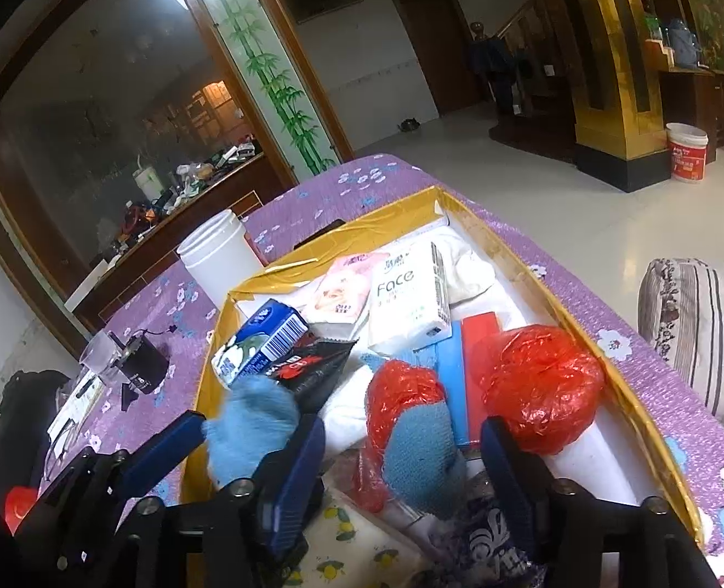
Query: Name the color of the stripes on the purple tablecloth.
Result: The purple tablecloth has a flower pattern rather than stripes.
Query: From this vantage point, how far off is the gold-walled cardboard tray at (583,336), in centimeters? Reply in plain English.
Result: 12.0 cm from the camera.
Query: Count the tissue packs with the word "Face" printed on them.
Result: One
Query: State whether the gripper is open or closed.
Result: It is open.
